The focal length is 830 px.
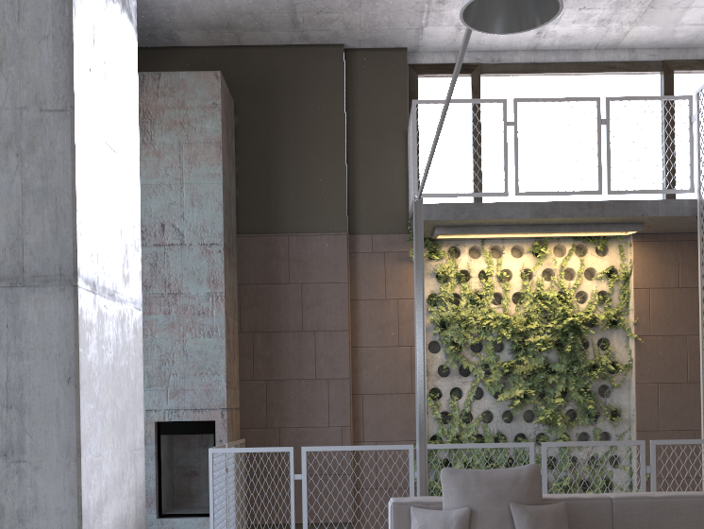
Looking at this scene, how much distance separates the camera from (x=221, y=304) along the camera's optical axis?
7933 millimetres

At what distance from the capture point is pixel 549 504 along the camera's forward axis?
432 centimetres

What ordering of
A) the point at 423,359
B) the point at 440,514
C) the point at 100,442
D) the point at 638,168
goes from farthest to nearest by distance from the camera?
the point at 638,168 > the point at 423,359 > the point at 440,514 > the point at 100,442

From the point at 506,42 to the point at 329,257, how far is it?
9.64 feet

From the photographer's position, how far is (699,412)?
8.55 m

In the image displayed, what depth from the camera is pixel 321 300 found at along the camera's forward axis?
873 centimetres

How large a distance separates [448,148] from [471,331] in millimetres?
1989

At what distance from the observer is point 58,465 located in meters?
1.67

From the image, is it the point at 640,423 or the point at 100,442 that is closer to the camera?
the point at 100,442

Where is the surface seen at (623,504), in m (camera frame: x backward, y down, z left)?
(-4.45, 1.33, -1.52)

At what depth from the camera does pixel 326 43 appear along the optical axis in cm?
920

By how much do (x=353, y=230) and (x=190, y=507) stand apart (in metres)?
3.35

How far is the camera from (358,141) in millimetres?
9144

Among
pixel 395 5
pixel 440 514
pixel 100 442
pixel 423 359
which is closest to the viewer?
pixel 100 442

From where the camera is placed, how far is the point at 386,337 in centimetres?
878

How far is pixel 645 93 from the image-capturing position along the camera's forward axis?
934 cm

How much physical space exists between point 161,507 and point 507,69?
586cm

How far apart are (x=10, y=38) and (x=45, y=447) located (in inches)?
33.3

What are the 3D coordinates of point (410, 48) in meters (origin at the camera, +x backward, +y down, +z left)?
(-9.33, -2.26, -0.63)

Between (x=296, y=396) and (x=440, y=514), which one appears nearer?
(x=440, y=514)

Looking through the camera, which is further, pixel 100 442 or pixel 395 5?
pixel 395 5

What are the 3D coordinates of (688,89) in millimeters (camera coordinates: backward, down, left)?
(-9342, -1869, -3652)

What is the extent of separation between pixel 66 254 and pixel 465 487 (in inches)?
122
